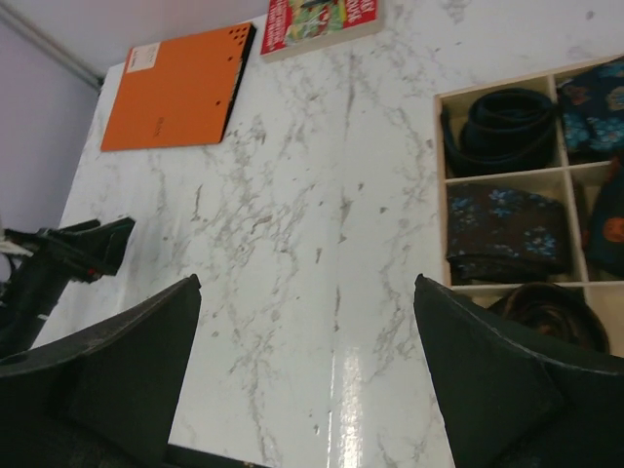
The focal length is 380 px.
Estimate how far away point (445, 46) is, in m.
0.50
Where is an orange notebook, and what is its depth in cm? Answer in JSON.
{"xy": [178, 88], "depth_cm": 69.6}
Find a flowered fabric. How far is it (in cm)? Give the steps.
Position in the image: (592, 97)
Endpoints: (591, 69), (591, 159)
Size in the image = 159 - 69 = 90 px
True size ≈ 8.2 cm
Distance from the camera = focal length * true size / size in the image = 380 * 8.2 / 90 = 34.6 cm
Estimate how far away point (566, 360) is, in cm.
7.0
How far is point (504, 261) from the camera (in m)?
0.33
